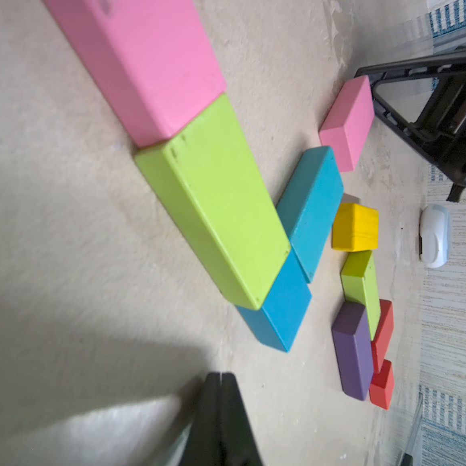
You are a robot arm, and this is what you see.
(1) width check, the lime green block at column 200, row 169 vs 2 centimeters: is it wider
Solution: yes
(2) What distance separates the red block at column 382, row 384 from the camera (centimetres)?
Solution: 24.3 centimeters
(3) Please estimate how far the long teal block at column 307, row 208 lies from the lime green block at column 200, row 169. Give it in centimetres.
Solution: 6.3 centimeters
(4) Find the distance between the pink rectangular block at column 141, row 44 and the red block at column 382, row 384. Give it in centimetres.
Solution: 29.6 centimeters
